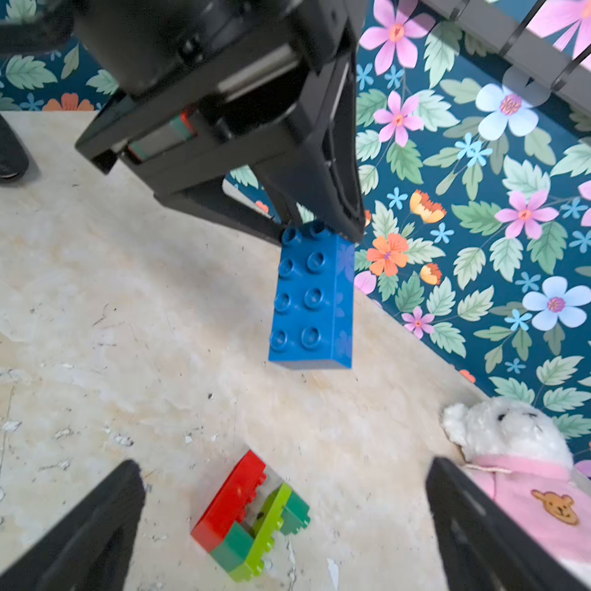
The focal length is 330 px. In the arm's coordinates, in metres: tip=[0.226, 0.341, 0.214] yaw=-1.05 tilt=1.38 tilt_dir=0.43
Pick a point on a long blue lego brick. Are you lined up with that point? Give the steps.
Long blue lego brick: pixel (314, 297)
Going straight down, the gripper lands: below the image
Error right in the image ≈ 0.011 m
Error up in the image ≈ 0.067 m
Image right, in the arm's axes = (cos(yaw), sin(yaw)) = (cos(-1.05), sin(-1.05)) = (0.498, -0.867)
Image up, in the arm's axes = (-sin(yaw), cos(yaw)) = (0.867, 0.498)
Move = error right × image right + error up × image up = 0.011 × (0.498, -0.867) + 0.067 × (0.867, 0.498) = (0.064, 0.024) m
Goal = tip + move = (0.226, 0.341) + (0.064, 0.024) = (0.290, 0.365) m
Distance to move = √(0.064² + 0.024²) = 0.068 m
Lined up (within 0.02 m)? 0.068 ≥ 0.02, so no
